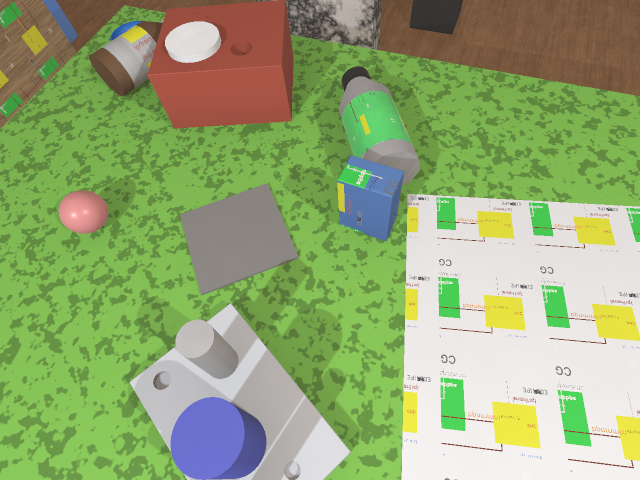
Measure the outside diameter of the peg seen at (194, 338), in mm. 24 mm
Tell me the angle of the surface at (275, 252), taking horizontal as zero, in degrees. 0°
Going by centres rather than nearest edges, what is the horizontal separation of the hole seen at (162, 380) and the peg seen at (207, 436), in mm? 74 mm
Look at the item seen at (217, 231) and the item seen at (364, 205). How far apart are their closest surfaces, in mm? 46 mm
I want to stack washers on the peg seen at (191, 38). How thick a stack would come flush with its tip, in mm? 8 mm
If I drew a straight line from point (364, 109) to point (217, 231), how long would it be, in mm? 175 mm
